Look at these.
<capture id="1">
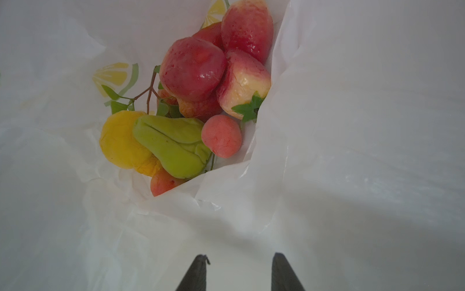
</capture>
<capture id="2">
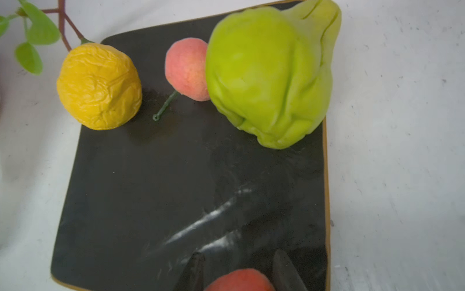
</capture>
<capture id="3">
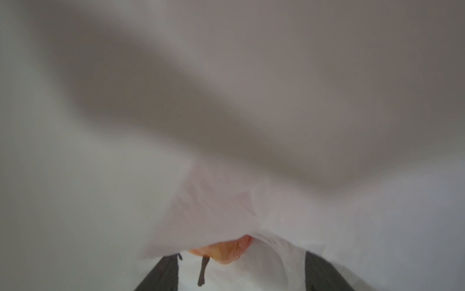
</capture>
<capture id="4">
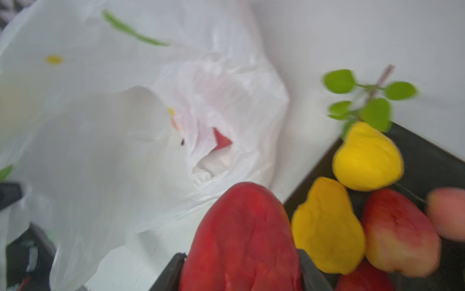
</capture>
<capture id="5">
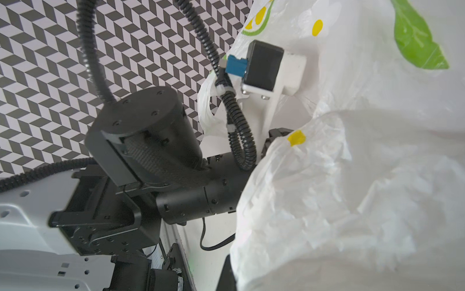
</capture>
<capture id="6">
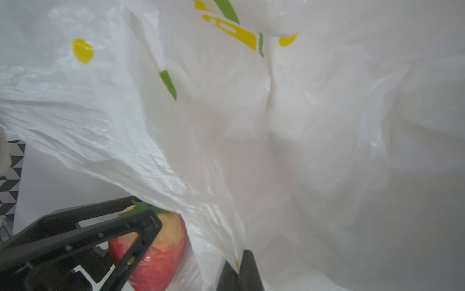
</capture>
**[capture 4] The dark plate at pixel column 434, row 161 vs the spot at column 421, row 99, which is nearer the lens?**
dark plate at pixel column 434, row 161

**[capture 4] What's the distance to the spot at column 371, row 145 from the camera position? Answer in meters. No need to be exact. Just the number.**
0.18

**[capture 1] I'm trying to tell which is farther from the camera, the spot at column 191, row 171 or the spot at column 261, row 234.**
spot at column 191, row 171

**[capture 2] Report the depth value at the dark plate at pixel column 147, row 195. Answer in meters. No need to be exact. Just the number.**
0.14

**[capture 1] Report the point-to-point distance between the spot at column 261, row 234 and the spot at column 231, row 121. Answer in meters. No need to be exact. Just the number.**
0.09

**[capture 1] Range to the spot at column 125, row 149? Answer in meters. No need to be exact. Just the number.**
0.19

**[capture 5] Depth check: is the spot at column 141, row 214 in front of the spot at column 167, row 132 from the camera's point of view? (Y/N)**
N.

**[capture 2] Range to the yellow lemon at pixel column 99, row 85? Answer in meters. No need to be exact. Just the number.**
0.13

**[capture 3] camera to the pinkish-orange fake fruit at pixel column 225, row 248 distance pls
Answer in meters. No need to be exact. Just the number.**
0.15

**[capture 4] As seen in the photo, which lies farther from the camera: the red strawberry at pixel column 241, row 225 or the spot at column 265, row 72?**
spot at column 265, row 72

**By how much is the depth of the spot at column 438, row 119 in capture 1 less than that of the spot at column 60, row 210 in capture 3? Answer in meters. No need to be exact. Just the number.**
0.11

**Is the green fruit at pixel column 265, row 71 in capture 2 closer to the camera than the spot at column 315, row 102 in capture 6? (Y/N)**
Y.

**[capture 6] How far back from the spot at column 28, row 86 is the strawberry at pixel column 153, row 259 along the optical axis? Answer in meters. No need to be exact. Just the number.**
0.05

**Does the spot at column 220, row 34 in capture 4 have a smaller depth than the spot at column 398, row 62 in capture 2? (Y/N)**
N.

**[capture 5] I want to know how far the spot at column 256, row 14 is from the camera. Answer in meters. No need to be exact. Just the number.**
0.24

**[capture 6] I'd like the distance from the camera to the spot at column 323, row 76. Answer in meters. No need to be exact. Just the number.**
0.15

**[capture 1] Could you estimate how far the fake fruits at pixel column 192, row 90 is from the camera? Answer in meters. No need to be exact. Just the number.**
0.16

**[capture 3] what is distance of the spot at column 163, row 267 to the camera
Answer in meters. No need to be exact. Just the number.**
0.08

